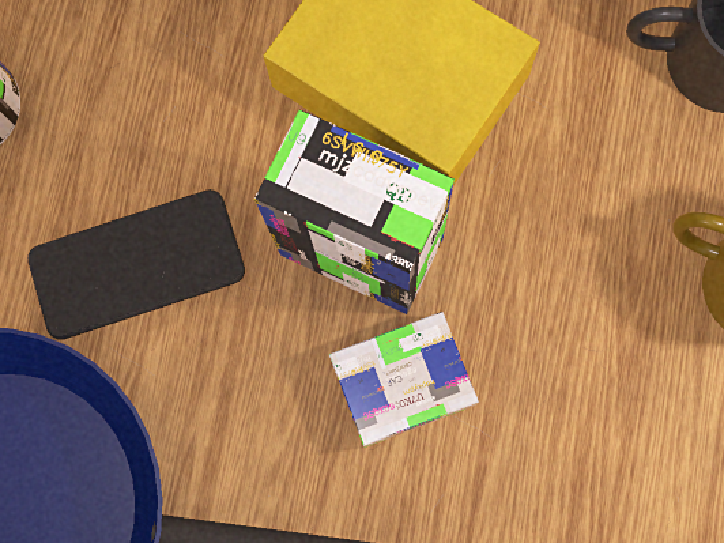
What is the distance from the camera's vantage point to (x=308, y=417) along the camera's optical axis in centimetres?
80.7

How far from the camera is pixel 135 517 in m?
0.79

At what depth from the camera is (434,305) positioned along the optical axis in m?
0.82

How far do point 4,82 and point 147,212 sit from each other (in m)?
0.13

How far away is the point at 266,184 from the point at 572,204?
0.842ft

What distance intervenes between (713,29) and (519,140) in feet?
0.53

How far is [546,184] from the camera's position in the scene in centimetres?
83.4

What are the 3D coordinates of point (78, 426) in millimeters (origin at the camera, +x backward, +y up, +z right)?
(-806, -107, -196)

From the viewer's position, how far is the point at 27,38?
0.86 meters

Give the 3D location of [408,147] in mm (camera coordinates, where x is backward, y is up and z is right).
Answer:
(-776, 81, 31)

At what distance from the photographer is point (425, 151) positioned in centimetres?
77.5

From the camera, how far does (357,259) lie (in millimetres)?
703

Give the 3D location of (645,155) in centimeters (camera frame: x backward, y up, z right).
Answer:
(-83.6, 8.1, 19.9)

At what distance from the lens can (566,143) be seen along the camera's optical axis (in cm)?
83.9

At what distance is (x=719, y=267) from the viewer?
775mm
